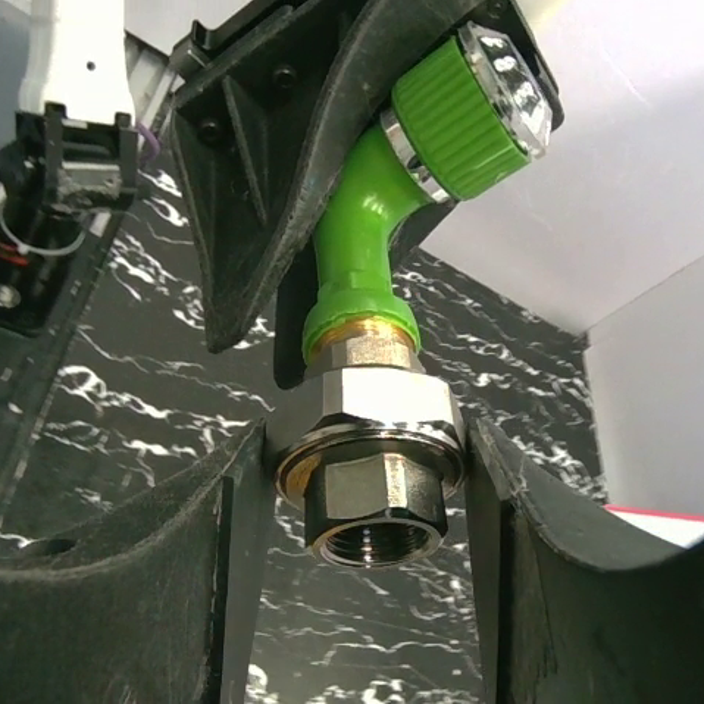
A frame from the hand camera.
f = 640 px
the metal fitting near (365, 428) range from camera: 11.7 cm.
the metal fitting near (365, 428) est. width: 3.8 cm.
